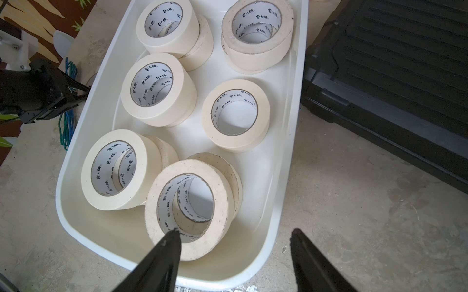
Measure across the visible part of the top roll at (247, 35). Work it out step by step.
Actual span ≈ 11.0 cm
Edges: (222, 35), (291, 35)
Span in pixels = 291 − 222 = 69 px
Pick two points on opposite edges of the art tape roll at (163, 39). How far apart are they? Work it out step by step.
Actual span ≈ 12.2 cm
Edges: (136, 28), (199, 28)
Span in pixels = 199 − 136 = 63 px
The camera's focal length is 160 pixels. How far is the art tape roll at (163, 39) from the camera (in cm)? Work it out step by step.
Distance = focal length × actual span / span in pixels = 160 × 12.2 / 63 = 31.0 cm
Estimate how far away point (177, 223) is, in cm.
24.5
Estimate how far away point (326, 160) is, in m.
0.27
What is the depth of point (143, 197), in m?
0.25
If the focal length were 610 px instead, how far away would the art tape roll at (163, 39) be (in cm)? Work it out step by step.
Distance = focal length × actual span / span in pixels = 610 × 12.2 / 63 = 118.1 cm
